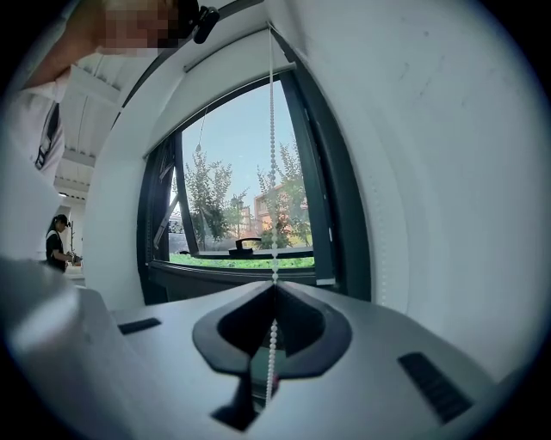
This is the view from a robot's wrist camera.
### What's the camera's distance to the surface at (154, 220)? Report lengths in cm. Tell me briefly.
Roughly 47 cm.

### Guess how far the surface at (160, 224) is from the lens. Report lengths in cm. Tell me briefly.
Its depth is about 51 cm.

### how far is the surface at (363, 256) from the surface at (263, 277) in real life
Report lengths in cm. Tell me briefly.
18 cm or so.

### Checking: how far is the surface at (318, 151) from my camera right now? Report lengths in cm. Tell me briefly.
The depth is 24 cm.

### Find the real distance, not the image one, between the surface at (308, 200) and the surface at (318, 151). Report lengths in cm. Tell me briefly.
~11 cm

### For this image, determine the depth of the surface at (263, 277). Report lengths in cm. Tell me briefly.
I'd estimate 24 cm.

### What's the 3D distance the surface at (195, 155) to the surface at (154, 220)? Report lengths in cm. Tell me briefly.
Estimated: 39 cm.

